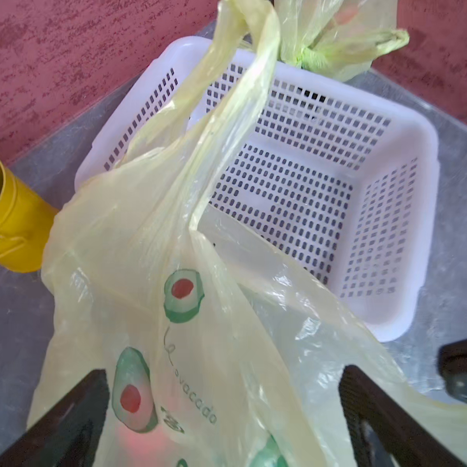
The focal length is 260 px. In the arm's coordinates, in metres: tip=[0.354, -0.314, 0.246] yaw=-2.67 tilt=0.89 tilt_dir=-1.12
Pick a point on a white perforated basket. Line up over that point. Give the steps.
White perforated basket: at (427, 162)
Spot straight below the gripper: (219, 365)
Error right in the image ≈ 0.231 m
Error up in the image ≈ 0.192 m
Image right, in the arm's axes = (cos(yaw), sin(yaw)) = (cos(-2.67), sin(-2.67)) = (-0.891, -0.454)
Image up, in the arm's axes = (-sin(yaw), cos(yaw)) = (0.454, -0.891)
Move = error right × image right + error up × image up = 0.231 × (-0.891, -0.454) + 0.192 × (0.454, -0.891) = (-0.119, -0.276) m
Target = tip + move = (0.354, -0.314) + (-0.119, -0.276) = (0.235, -0.590) m
Distance to move = √((-0.119)² + (-0.276)²) = 0.301 m
Lined up to begin with (within 0.02 m)? 0.301 ≥ 0.02, so no
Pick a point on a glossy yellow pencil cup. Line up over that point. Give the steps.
Glossy yellow pencil cup: at (11, 226)
Spot straight below the gripper: (219, 365)
Error right in the image ≈ -0.215 m
Error up in the image ≈ 0.123 m
Image right, in the arm's axes = (cos(yaw), sin(yaw)) = (cos(-2.67), sin(-2.67)) = (-0.891, -0.454)
Image up, in the arm's axes = (-sin(yaw), cos(yaw)) = (0.454, -0.891)
Move = error right × image right + error up × image up = -0.215 × (-0.891, -0.454) + 0.123 × (0.454, -0.891) = (0.247, -0.012) m
Target = tip + move = (0.354, -0.314) + (0.247, -0.012) = (0.601, -0.326) m
Distance to move = √(0.247² + (-0.012)²) = 0.247 m
Lined up to begin with (within 0.02 m)? 0.247 ≥ 0.02, so no
